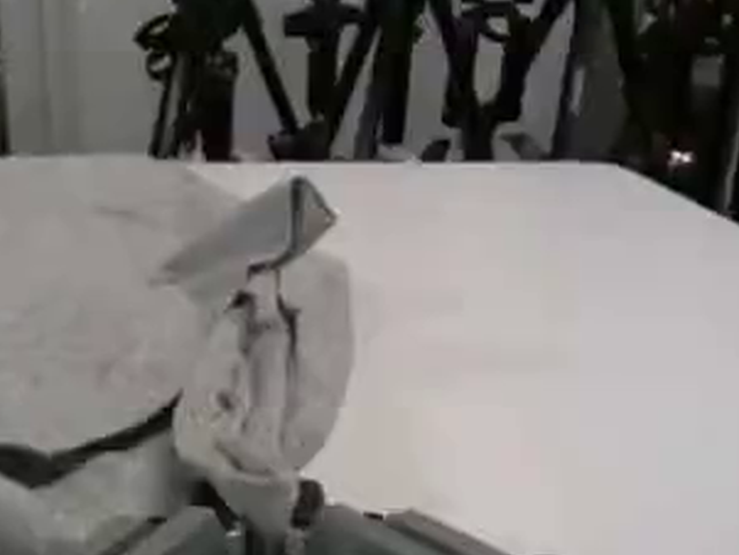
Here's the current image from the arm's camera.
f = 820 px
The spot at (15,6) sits 122 cm from the camera.
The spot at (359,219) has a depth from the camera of 50 cm.
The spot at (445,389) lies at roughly 33 cm from the camera.
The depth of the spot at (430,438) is 30 cm.
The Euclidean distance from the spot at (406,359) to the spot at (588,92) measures 102 cm.
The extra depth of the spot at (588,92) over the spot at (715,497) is 99 cm.
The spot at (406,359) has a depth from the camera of 35 cm.
